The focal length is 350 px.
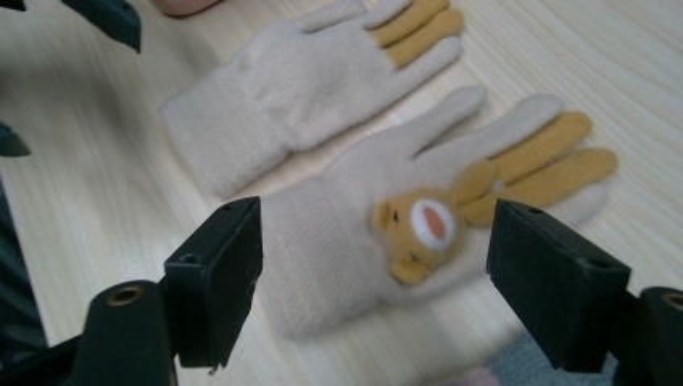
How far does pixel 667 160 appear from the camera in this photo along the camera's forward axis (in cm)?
19.4

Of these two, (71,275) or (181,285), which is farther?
(71,275)

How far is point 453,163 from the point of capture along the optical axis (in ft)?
0.637

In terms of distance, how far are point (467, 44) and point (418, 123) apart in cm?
7.7

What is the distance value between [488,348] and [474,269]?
37 millimetres

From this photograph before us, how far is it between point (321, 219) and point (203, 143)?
0.081 metres

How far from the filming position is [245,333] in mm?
177

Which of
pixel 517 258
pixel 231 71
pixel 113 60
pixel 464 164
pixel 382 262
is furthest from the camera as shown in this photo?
pixel 113 60

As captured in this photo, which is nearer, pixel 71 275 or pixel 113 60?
pixel 71 275

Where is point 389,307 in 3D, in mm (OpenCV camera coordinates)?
(24, 58, 177)

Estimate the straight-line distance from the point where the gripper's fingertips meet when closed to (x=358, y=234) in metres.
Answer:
0.066

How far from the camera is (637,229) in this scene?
18.2 centimetres

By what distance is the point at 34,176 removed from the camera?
0.222 meters

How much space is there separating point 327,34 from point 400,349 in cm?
18.8

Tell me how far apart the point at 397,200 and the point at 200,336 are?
12.2 cm

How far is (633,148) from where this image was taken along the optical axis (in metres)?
0.198

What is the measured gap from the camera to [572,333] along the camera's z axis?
69mm

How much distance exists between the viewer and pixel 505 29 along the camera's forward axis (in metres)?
0.237

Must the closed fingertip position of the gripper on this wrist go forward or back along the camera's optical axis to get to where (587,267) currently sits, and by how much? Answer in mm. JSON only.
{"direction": "back", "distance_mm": 47}

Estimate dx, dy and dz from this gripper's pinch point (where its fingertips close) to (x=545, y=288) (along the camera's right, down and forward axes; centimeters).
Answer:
(3.6, 1.5, -3.6)

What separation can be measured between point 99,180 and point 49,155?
4.5 cm

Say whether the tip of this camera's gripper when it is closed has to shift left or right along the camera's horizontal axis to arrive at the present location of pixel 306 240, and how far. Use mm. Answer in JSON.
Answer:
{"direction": "left", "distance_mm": 26}

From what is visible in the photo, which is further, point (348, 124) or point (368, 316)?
point (348, 124)

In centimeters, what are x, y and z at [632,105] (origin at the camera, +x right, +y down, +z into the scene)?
(17.5, -5.3, 20.9)

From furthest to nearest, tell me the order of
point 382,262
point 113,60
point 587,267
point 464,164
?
1. point 113,60
2. point 464,164
3. point 382,262
4. point 587,267

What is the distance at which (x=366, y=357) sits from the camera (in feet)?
0.554

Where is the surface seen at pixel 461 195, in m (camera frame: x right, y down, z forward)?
(0.061, 0.001, 0.177)
